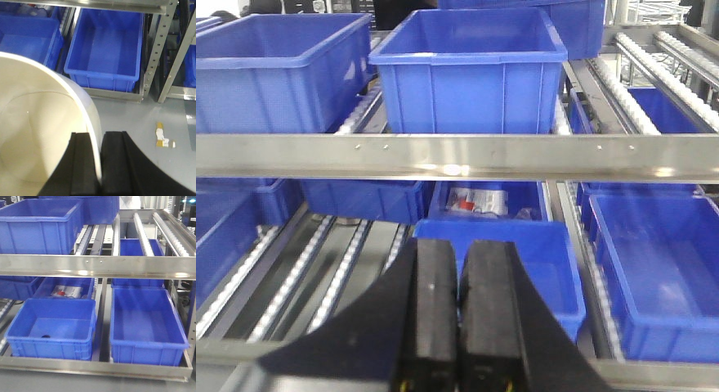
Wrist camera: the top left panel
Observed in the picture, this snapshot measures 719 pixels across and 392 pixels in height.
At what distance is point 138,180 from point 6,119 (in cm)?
13.4

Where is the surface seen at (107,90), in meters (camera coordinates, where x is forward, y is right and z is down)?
(1.012, 0.046, -0.038)

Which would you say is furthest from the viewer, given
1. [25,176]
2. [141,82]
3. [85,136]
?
[141,82]

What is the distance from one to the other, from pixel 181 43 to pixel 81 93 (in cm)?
81.1

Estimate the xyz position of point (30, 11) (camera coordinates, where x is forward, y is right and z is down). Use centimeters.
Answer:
(127.5, -42.6, -54.9)

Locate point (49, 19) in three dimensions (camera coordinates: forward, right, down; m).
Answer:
(1.124, -0.271, -0.439)

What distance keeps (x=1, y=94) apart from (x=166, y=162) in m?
1.00

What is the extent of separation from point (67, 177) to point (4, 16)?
137.7 centimetres

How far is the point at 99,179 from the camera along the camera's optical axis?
0.266 ft

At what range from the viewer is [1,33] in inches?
53.74

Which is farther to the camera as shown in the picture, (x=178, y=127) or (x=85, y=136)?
(x=178, y=127)

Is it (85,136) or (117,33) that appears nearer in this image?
(85,136)

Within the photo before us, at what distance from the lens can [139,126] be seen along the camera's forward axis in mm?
1109

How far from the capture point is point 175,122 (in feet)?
3.60

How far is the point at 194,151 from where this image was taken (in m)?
1.01

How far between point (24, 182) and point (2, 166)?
0.02 m

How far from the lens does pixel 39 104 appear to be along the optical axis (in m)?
0.17

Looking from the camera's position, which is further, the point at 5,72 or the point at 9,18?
the point at 9,18

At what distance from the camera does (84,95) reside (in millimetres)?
116

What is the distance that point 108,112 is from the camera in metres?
1.20

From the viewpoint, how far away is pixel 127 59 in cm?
122.7

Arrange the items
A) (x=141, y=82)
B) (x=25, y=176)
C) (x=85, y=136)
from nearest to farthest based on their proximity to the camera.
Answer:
(x=85, y=136), (x=25, y=176), (x=141, y=82)

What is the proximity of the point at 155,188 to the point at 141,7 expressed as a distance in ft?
2.09
